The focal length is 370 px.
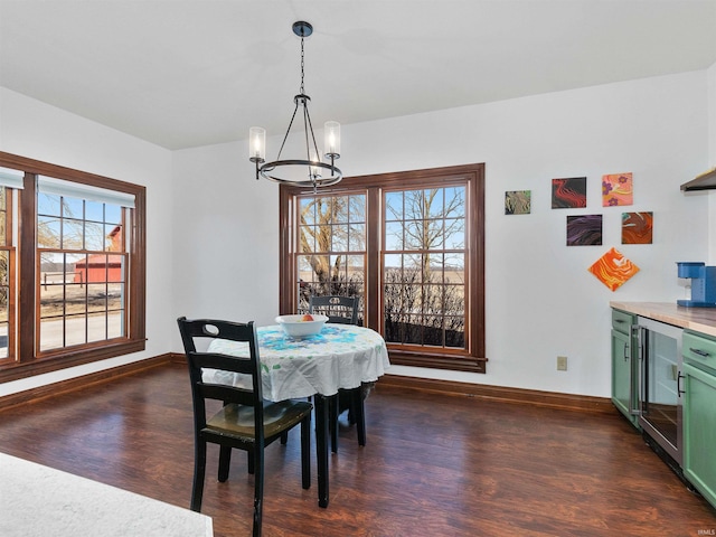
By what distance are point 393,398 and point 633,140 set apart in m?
3.15

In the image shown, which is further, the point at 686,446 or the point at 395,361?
the point at 395,361

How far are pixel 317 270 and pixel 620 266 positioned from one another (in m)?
3.02

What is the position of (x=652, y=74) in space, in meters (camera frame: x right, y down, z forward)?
(2.47, -1.63, 3.14)

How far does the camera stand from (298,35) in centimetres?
257

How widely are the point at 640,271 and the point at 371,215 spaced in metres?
2.52

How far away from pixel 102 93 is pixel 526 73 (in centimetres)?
380

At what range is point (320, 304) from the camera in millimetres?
3270

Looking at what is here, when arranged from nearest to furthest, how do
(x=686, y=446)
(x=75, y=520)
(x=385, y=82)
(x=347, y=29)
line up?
1. (x=75, y=520)
2. (x=686, y=446)
3. (x=347, y=29)
4. (x=385, y=82)

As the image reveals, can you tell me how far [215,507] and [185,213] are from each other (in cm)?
397

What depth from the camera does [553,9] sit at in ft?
7.75

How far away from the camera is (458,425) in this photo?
3014mm

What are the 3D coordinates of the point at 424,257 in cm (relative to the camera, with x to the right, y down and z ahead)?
(71, -11, 397)

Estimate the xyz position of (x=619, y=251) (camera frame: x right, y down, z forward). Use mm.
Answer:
(2273, -151, 3262)

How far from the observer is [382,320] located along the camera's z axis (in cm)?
410

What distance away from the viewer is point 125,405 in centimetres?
345

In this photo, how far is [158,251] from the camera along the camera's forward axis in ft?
16.3

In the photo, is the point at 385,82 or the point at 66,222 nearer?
the point at 385,82

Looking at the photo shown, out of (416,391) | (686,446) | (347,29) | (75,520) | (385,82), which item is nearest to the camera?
(75,520)

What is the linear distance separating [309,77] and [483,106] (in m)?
1.73

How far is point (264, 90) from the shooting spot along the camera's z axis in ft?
11.1

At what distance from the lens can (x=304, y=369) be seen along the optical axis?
1.96 metres

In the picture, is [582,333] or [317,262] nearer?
[582,333]
